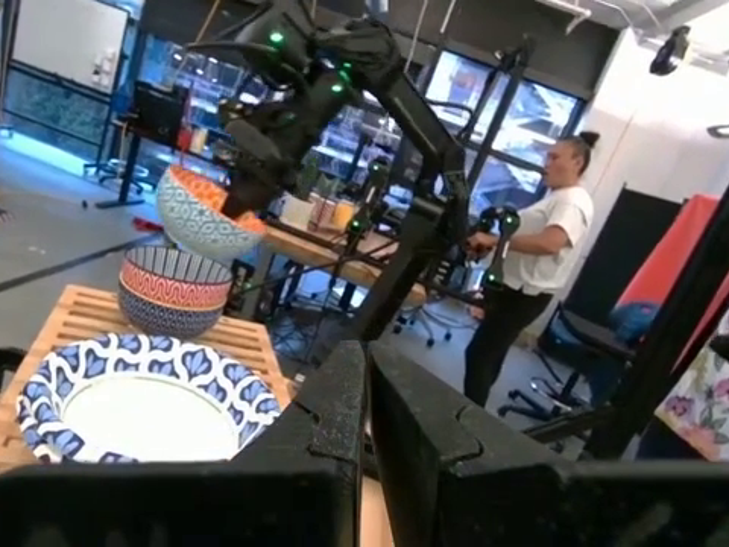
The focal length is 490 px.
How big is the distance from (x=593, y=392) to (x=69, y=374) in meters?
3.960

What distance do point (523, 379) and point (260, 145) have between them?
386.4 centimetres

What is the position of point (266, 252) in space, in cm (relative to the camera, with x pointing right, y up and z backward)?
(-44.3, 9.1, -217.4)

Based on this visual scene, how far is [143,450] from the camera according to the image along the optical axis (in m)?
0.348

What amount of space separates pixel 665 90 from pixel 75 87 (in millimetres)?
5790

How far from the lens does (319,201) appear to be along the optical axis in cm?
236.8

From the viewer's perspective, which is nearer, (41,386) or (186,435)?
(41,386)

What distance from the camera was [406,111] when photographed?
633 mm

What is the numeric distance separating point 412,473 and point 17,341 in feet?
9.111

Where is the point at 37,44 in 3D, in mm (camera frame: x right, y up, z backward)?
(-3359, 2348, -4730)

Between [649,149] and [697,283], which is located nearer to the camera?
[697,283]

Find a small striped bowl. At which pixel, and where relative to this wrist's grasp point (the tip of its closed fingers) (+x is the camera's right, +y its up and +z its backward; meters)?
(175, 289), offset (-0.196, 0.004, -0.381)

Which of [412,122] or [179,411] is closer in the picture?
[179,411]

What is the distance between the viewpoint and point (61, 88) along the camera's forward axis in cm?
489.2

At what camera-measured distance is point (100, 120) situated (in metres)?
4.989

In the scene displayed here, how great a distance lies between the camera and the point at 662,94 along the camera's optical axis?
4.782m

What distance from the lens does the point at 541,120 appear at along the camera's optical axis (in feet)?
17.129

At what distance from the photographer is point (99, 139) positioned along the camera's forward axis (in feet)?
16.529
